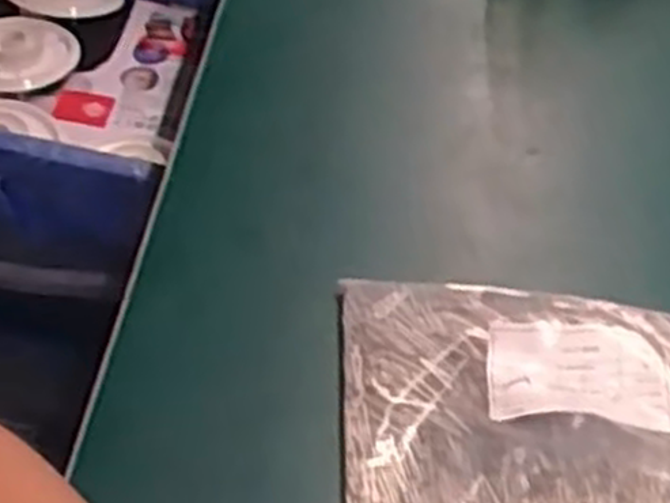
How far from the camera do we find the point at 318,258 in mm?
566

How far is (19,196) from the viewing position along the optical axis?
0.869 meters

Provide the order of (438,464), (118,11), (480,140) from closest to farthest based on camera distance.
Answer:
(438,464) < (480,140) < (118,11)

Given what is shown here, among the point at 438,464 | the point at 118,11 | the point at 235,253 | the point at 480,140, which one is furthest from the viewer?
the point at 118,11

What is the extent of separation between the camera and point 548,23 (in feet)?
2.385

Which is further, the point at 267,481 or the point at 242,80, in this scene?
the point at 242,80

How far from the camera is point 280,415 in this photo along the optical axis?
0.522 metres

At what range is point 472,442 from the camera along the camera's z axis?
0.468m

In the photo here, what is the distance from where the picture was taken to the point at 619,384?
47.7 cm

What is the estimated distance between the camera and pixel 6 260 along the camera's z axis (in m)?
0.923

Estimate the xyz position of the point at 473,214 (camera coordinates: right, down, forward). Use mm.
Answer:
(75, -20, 588)

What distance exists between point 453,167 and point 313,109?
0.088m

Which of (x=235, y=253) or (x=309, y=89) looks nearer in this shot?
(x=235, y=253)

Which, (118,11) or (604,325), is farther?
(118,11)

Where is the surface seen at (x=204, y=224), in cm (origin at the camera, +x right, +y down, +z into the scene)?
(-7.0, -1.4, 57.4)

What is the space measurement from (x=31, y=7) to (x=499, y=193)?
69.5 centimetres

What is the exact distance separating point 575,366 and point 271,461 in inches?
5.81

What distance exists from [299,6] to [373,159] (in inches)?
5.24

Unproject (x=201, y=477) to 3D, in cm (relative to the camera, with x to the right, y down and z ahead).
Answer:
(-6.2, 10.5, 50.0)

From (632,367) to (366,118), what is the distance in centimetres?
22.0

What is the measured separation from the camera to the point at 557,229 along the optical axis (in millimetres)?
589

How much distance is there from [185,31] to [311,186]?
2.055 ft

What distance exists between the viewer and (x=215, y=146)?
606 mm
